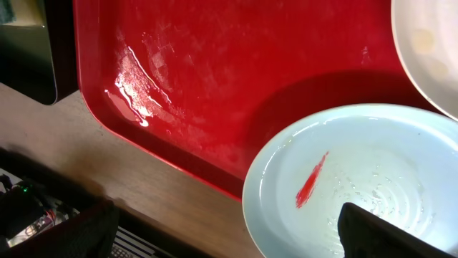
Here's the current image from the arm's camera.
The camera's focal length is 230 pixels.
The TCP must translate sideways to align with the white plate located at column 424, row 18, by 112 mm to the right.
Looking down the gripper's axis, the fingertips are behind the tray located at column 204, row 72 by 133 mm.
To line the gripper up with the tray located at column 204, row 72, it should move 21 mm to the left and 31 mm up.
Along the camera's viewing axis, the white plate located at column 424, row 18 is 131 mm out.
The vertical component of the white plate located at column 424, row 18's offset from the gripper axis, in the wrist image, is 73 mm up.
